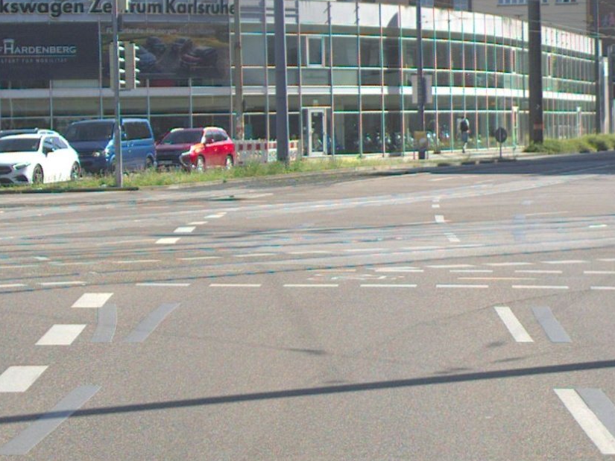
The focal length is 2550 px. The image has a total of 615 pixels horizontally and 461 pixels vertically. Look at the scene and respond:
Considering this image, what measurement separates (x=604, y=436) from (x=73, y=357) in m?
5.27

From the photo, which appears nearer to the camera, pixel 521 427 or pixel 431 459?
pixel 431 459

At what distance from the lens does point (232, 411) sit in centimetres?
1423

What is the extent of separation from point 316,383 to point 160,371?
122 centimetres

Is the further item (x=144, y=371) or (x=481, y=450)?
(x=144, y=371)

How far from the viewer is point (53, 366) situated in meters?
16.8

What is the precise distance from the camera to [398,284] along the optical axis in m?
23.3

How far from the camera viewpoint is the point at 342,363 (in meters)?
16.9

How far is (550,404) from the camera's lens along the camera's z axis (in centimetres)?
1460

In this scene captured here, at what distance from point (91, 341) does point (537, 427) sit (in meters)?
5.72

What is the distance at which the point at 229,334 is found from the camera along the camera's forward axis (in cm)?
1891

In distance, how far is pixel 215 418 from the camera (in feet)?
45.4

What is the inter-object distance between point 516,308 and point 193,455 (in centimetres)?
888

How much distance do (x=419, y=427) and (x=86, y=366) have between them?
3.95 meters

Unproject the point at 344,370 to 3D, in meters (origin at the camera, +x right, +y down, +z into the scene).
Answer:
(0.24, 0.89, 16.38)

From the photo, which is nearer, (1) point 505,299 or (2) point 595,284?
(1) point 505,299

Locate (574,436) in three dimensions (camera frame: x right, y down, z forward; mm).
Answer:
(1366, 1052, 13109)

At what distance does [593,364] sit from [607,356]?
0.53 m

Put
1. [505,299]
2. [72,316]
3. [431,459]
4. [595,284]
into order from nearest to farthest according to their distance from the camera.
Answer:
[431,459] < [72,316] < [505,299] < [595,284]

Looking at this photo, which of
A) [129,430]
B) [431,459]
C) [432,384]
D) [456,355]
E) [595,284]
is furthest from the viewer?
[595,284]

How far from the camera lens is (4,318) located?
20.1 meters

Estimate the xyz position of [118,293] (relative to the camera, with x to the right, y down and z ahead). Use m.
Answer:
(-1.66, 0.54, 22.38)

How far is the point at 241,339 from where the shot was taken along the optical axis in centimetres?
1851
